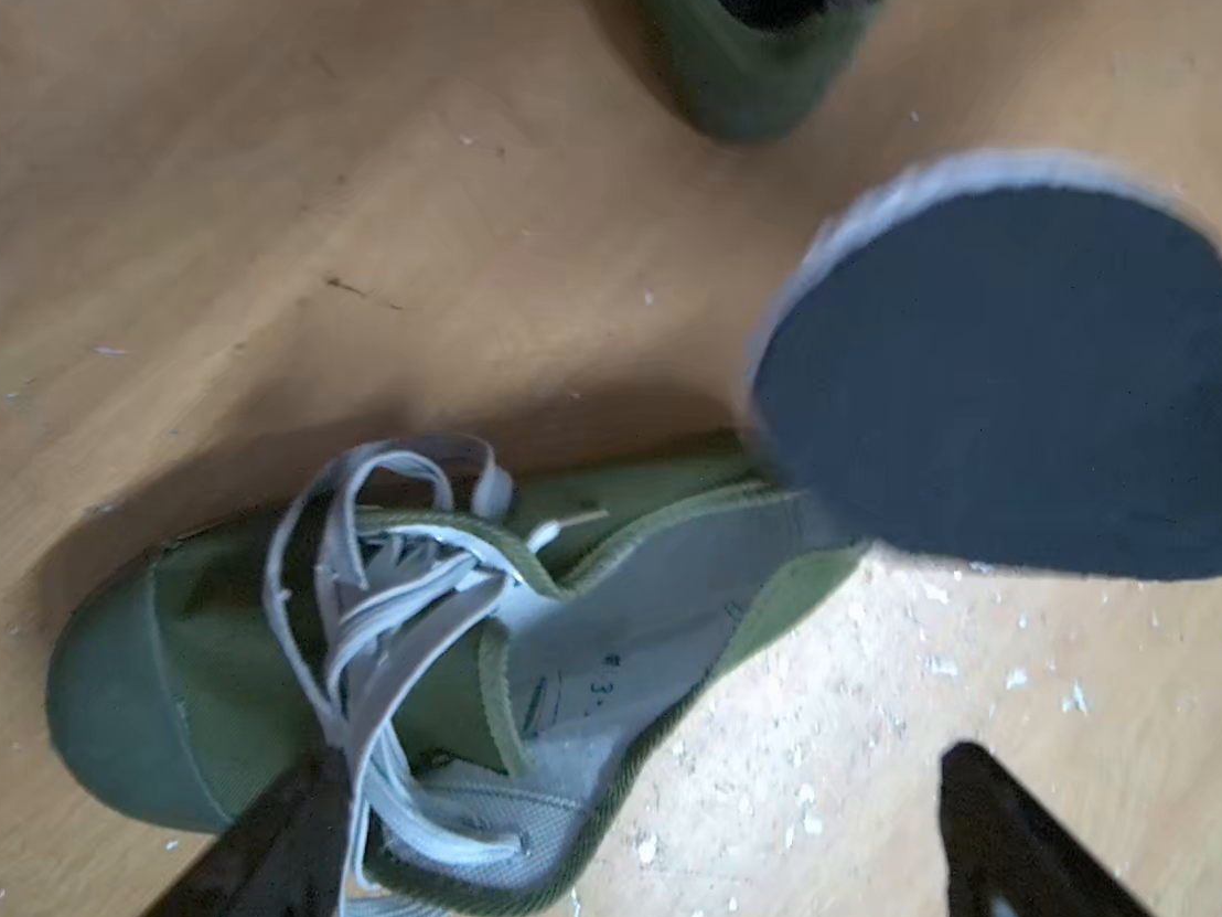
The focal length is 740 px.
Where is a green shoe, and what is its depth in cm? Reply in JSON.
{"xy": [502, 637], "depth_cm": 19.6}
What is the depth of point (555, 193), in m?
0.293
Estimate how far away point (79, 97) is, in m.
0.260
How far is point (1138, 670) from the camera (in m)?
0.338
